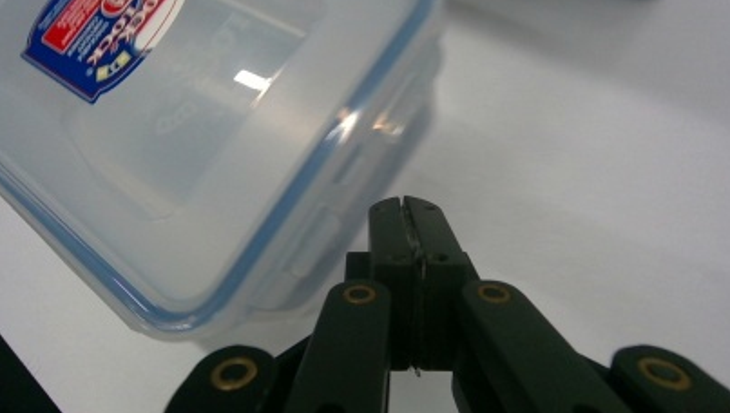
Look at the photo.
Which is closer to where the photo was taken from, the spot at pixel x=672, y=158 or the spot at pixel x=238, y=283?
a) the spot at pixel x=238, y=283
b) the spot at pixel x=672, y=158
a

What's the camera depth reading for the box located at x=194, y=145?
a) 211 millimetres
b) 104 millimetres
b

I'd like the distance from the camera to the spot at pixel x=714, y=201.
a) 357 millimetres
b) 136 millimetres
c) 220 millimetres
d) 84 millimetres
b

